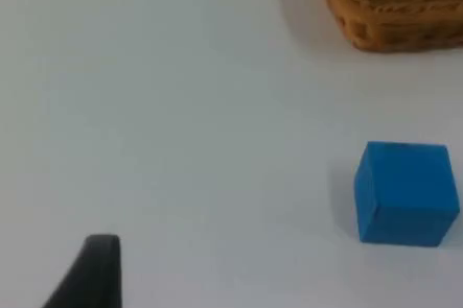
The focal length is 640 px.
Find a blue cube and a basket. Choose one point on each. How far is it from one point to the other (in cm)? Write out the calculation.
Blue cube: pixel (406, 193), depth ≈ 39.6 cm
Basket: pixel (385, 27), depth ≈ 48.2 cm
Gap across the image ≈ 11.4 cm
Depth gap = 48.2 − 39.6 = 8.6 cm
Distance = √(gap across the image² + depth gap²) = √(11.4² + 8.6²) = 14.3 cm
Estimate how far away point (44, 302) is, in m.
0.413
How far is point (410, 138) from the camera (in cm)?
48.1
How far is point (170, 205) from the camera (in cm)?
45.5
